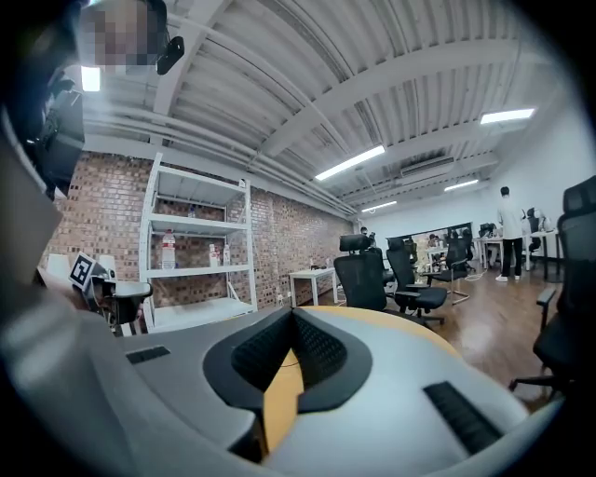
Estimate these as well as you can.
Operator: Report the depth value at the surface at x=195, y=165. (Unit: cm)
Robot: 154.3cm
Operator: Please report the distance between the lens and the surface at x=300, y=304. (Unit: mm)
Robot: 2521mm
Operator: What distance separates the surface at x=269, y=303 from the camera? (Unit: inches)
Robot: 80.9in
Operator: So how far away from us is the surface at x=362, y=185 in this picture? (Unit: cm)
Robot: 349.1cm
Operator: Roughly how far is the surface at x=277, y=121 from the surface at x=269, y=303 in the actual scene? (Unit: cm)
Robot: 265.2cm
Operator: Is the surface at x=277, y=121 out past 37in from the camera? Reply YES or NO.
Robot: YES
